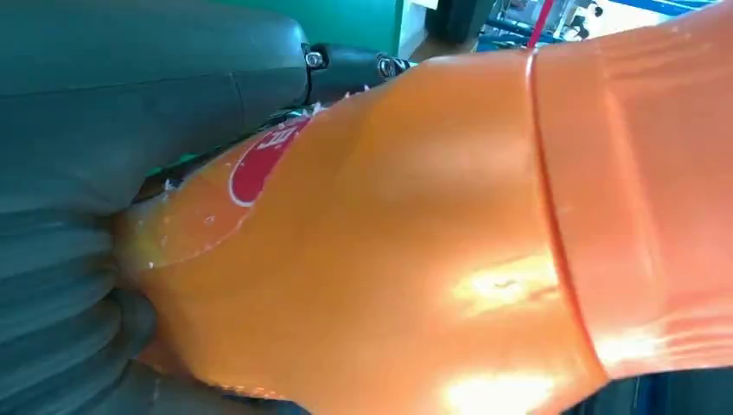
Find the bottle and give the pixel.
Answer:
[449, 242]

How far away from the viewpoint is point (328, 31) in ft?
1.719

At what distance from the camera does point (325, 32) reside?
1.704 feet
